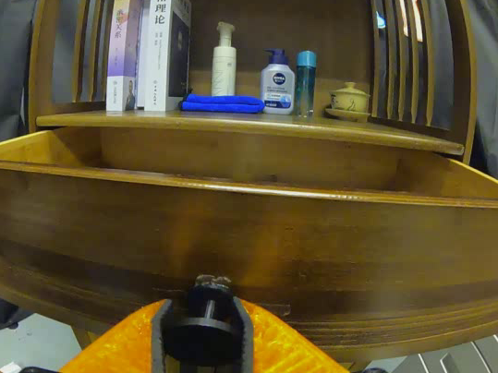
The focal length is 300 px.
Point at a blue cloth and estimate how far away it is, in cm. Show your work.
Position in the image: (197, 102)
Edges: (182, 102), (263, 105)
Size in pixels = √((263 − 182)² + (105 − 102)²) = 81 px
Real size ≈ 13.5 cm
Depth = focal length × real size ÷ size in pixels = 300 × 13.5 ÷ 81 = 50.0 cm
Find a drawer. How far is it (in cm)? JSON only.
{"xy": [365, 236], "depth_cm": 12.5}
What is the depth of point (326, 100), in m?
0.604
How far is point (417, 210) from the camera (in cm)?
11.7
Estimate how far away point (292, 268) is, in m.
0.135
